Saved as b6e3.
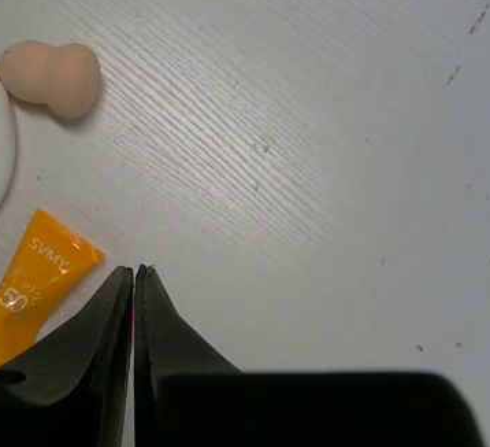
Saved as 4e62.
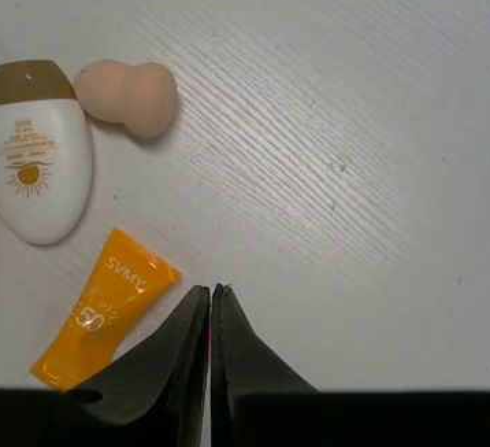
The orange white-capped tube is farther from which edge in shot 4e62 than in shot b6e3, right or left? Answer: Left.
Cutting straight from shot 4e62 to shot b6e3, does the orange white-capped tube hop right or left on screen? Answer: Left.
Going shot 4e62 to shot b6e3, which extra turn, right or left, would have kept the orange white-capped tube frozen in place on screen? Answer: Left.
